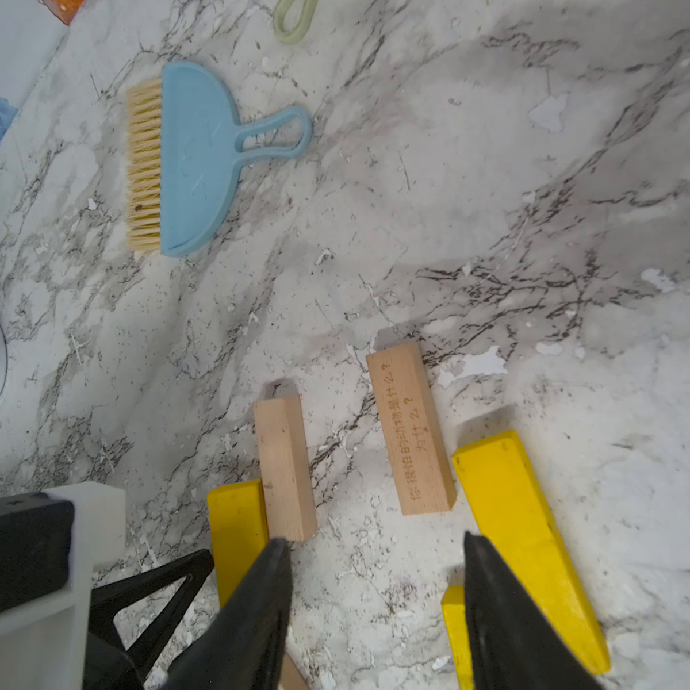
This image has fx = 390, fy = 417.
Prompt: How far left or right of the fingertips is the yellow block at [496, 475], in millimetres? A rough figure will do.
Response: Right 56mm.

Prompt: What distance along the pointing axis separates the jaws from the yellow block at [496, 475], in millimetres? A rough figure will do.
Response: Roughly 65mm.

